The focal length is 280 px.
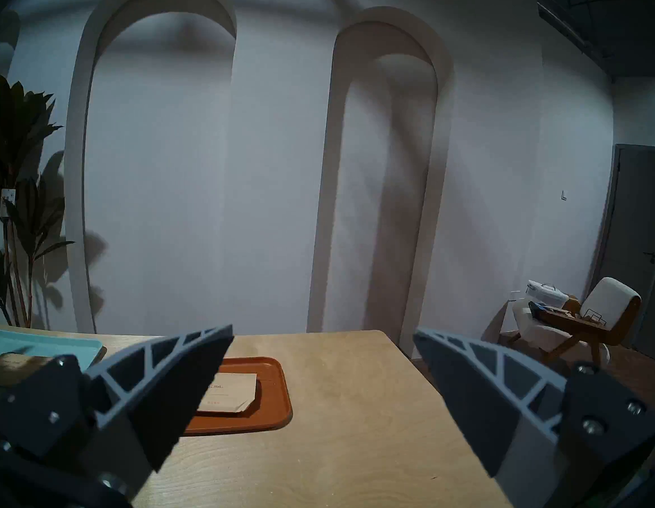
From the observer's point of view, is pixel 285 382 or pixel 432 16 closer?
pixel 285 382

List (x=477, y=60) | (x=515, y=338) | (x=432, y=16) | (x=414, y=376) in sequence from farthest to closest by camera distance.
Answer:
(x=515, y=338) > (x=477, y=60) > (x=432, y=16) > (x=414, y=376)

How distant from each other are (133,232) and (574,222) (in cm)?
380.6

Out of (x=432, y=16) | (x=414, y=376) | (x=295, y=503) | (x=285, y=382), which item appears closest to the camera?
(x=295, y=503)

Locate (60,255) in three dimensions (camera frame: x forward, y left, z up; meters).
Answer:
(1.168, 1.358, -0.007)

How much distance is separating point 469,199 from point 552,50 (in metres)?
1.930

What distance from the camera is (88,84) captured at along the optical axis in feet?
3.739

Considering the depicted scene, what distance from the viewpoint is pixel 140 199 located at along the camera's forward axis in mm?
1396

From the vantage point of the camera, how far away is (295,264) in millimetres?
1554

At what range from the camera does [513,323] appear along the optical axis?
225.4cm

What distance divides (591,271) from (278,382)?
398.8 cm

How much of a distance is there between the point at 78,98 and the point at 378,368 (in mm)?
1780

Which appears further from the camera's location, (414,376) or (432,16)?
(432,16)

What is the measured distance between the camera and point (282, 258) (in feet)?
5.009

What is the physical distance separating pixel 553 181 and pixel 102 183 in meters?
3.471

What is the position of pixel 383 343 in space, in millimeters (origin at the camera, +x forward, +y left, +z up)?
(659, -138, -218)

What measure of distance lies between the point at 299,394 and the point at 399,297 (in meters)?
1.682

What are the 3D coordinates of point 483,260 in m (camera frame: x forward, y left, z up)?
(1.931, -1.134, -0.048)

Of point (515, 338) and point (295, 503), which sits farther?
point (515, 338)

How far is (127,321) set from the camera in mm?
1522

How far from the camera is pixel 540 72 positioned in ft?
5.697

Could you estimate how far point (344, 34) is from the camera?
1.505m

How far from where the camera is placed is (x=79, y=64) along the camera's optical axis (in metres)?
1.008
